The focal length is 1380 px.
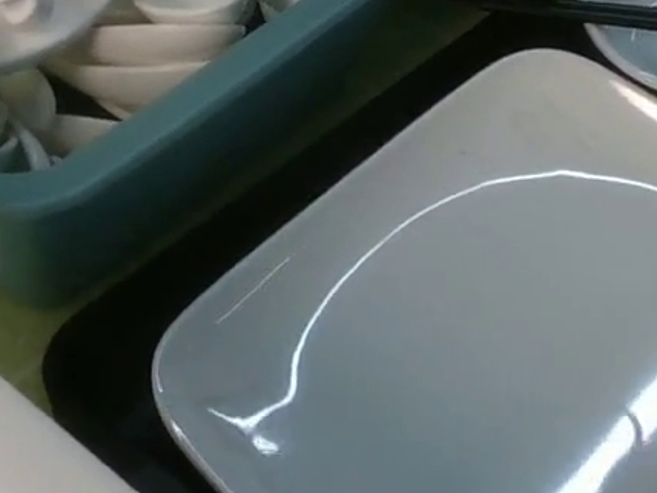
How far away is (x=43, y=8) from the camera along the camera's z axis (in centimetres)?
46.7

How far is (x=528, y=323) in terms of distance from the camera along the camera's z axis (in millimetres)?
475

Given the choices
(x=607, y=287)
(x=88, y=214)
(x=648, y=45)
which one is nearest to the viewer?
(x=88, y=214)

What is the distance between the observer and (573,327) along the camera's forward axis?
0.475 m

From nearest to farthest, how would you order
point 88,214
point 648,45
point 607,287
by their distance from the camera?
point 88,214
point 607,287
point 648,45

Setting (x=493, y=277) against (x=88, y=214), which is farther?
(x=493, y=277)

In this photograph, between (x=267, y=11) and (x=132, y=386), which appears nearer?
(x=132, y=386)

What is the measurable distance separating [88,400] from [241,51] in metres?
0.118

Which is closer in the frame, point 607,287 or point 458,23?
point 607,287

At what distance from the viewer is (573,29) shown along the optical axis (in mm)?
571

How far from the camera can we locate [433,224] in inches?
19.65

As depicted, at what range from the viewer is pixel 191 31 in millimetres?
476

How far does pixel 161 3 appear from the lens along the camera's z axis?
19.26 inches

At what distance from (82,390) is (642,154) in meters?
0.225

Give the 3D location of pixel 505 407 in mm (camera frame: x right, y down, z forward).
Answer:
(58, 53, 452)

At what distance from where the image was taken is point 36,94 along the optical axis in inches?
19.02

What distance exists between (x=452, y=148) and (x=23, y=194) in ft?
0.569

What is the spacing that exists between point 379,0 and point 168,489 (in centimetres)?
18.7

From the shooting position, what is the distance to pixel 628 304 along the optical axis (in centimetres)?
48.3

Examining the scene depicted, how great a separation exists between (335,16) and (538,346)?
131 millimetres

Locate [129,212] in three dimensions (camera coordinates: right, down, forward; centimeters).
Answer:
(-6.2, -1.1, 44.8)

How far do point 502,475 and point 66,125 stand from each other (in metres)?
0.192

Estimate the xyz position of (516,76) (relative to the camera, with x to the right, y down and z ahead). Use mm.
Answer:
(73, -66, 532)
